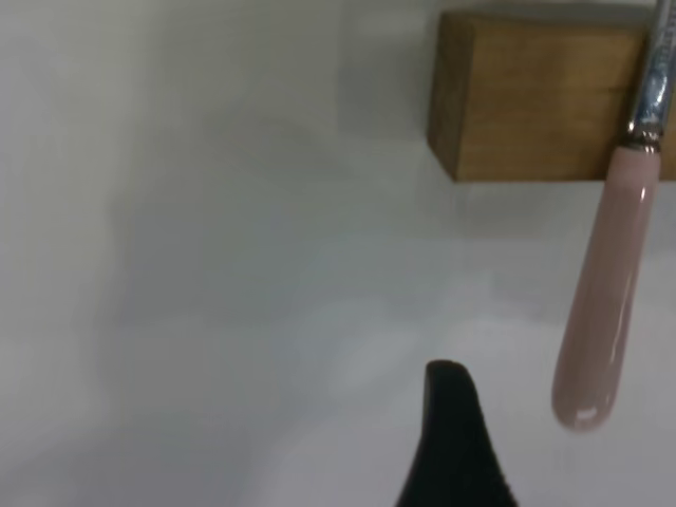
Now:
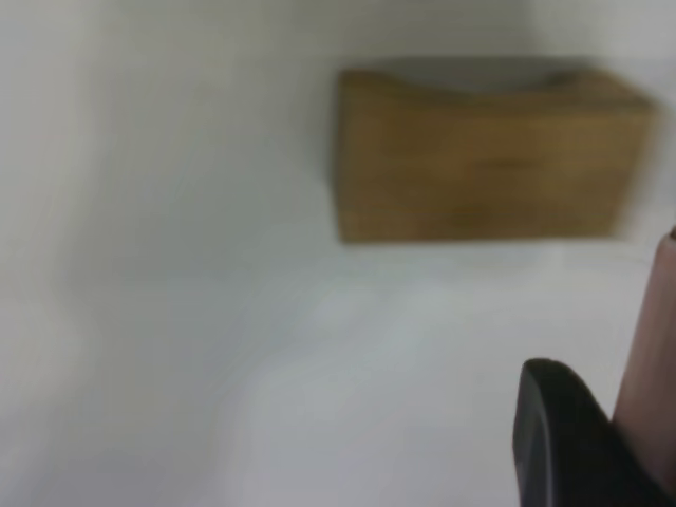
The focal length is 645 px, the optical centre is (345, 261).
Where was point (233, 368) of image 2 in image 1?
[309, 355]
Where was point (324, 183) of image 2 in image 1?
[418, 149]
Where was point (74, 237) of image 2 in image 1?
[157, 204]
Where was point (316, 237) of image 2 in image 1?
[405, 209]
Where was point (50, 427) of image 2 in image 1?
[112, 418]
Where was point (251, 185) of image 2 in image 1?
[343, 150]
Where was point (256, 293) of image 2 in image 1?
[338, 271]
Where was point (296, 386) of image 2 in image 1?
[372, 378]
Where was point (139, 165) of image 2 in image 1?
[231, 126]
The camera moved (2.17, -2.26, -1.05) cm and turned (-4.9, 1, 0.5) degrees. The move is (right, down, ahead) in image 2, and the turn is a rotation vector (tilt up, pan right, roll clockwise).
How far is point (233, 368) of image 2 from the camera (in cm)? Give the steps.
Same point in image 1: (309, 355)
Lens distortion: small
Without the rotation = (309, 355) rotated by (4.9, -1, -0.5) degrees = (299, 300)
Shift in y = 300 − 368 = -68 px
Pixels from centre = 300 − 261 = 39 px
Depth = (focal length × move down − pixels from centre × move ahead) / shift = (645 × (-2.26) − 39 × (-1.05)) / (-68) = (-1457.7 − (-40.95)) / (-68) = -1416.75 / (-68) = 20.8 cm
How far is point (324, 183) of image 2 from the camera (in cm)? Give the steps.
Same point in image 1: (418, 149)
Lens distortion: small
Without the rotation = (418, 149) rotated by (4.9, -1, -0.5) degrees = (407, 91)
Shift in y = 91 − 183 = -92 px
Pixels from centre = 91 − 261 = -170 px
Depth = (focal length × move down − pixels from centre × move ahead) / shift = (645 × (-2.26) − (-170) × (-1.05)) / (-92) = (-1457.7 − 178.5) / (-92) = -1636.2 / (-92) = 17.8 cm
